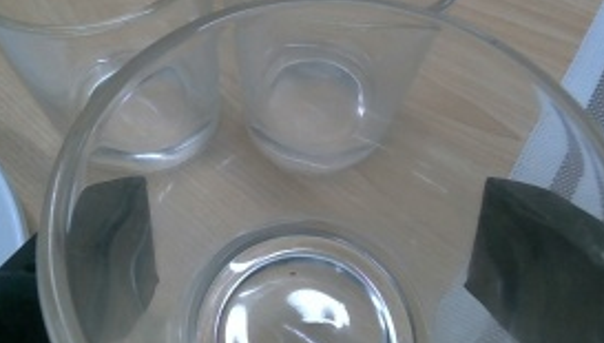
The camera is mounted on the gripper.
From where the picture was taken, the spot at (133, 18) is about 0.116 m away.
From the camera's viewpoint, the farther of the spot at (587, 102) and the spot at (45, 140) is the spot at (587, 102).
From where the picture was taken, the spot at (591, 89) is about 0.234 m away.
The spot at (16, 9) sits 0.149 m from the camera.
